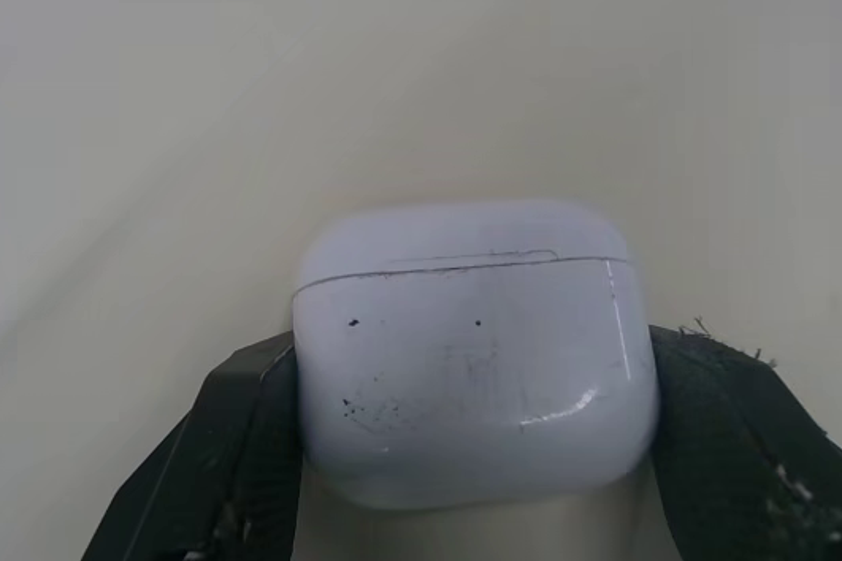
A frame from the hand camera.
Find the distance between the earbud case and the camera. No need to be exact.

Approx. 8 centimeters.

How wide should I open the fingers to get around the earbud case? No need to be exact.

Approx. 5 centimeters.

